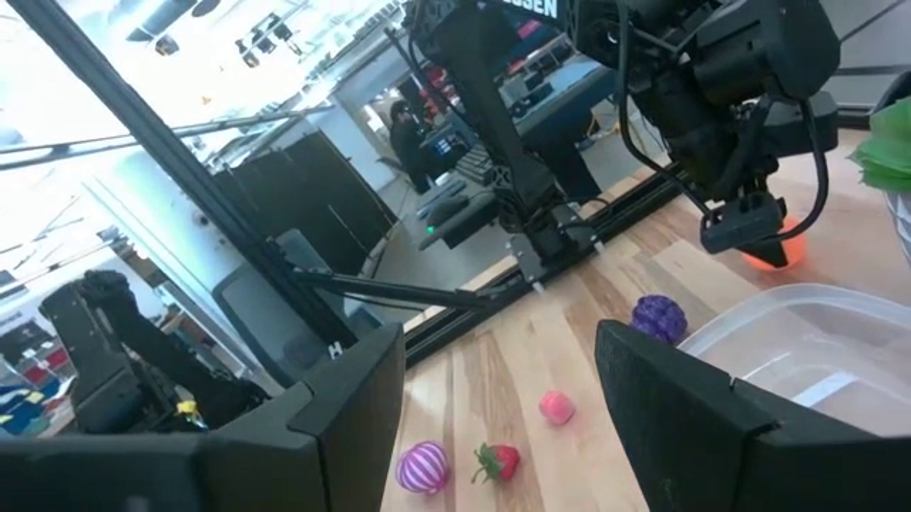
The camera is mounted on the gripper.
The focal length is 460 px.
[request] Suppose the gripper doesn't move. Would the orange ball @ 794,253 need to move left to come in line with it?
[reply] Yes
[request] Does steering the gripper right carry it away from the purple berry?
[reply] No
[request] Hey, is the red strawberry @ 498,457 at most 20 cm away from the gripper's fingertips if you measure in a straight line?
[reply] No
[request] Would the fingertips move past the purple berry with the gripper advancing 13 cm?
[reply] No
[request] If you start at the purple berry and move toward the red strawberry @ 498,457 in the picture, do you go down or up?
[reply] down
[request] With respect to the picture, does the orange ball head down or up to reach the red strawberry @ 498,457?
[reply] down
